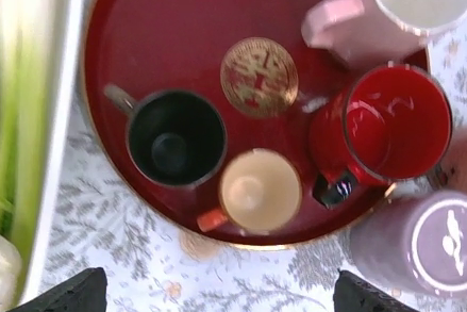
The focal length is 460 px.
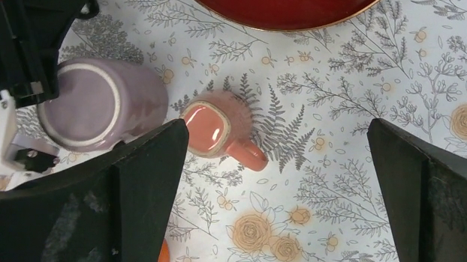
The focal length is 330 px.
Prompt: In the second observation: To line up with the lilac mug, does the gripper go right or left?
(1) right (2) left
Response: 2

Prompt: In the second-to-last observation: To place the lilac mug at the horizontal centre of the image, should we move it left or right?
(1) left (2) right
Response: 1

